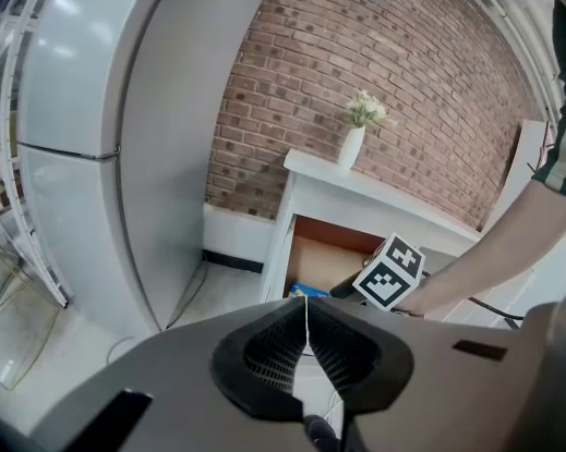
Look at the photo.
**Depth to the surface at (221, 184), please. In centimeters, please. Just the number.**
82.5

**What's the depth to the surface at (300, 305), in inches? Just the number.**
3.9

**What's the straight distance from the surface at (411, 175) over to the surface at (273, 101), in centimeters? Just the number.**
86.1

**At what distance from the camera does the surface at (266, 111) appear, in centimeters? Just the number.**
65.3

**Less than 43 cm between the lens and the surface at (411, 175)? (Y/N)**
N

